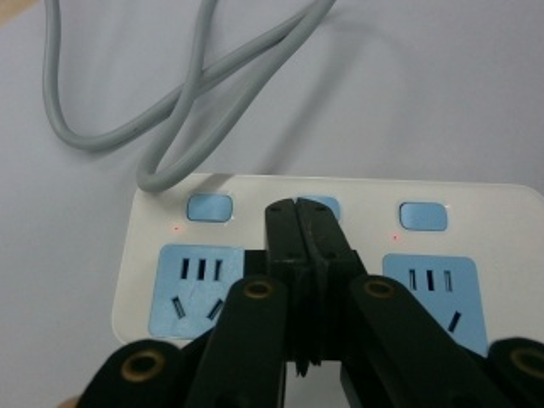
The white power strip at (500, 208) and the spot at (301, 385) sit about 4.2 in from each other.
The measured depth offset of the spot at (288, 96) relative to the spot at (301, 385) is 2.2 in.
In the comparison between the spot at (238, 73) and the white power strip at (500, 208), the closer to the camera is the white power strip at (500, 208).
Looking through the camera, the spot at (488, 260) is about 5.5 in away.
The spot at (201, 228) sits 5.7 in from the camera.
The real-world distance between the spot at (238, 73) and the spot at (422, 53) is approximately 4.2 in.
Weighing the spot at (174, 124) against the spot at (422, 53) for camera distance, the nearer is the spot at (174, 124).
